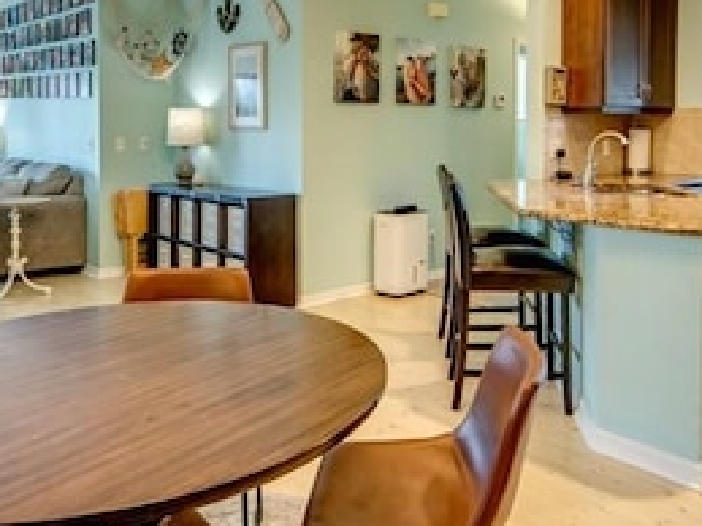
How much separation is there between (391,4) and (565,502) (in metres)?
3.70

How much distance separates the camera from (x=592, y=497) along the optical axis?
2.62 m

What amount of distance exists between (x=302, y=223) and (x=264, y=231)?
29 centimetres

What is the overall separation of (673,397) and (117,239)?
15.0ft

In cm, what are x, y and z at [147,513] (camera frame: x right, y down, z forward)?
(-29, 35, 113)

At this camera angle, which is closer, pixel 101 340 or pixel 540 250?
pixel 101 340

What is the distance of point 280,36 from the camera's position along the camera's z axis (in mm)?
4830

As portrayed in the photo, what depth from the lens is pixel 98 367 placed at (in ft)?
5.57

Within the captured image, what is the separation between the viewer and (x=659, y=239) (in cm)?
261

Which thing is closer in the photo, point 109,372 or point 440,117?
point 109,372

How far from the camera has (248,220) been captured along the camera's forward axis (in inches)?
185

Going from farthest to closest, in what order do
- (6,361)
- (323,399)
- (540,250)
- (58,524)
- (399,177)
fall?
(399,177) → (540,250) → (6,361) → (323,399) → (58,524)

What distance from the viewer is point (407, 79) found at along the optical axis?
5.28m

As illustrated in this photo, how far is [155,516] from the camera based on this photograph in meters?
1.13

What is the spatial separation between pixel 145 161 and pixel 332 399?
16.4 ft

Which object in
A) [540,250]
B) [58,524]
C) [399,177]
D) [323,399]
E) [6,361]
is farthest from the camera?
[399,177]

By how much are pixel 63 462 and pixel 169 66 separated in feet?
16.5

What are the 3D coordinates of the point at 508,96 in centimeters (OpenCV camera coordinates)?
(138, -148, 607)

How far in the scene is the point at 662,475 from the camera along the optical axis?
8.97ft

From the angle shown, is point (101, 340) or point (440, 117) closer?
point (101, 340)

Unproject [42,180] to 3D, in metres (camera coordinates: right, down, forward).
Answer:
(-2.56, -0.73, 6.05)

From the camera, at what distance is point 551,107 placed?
14.1 ft

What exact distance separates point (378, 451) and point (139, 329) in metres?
0.70
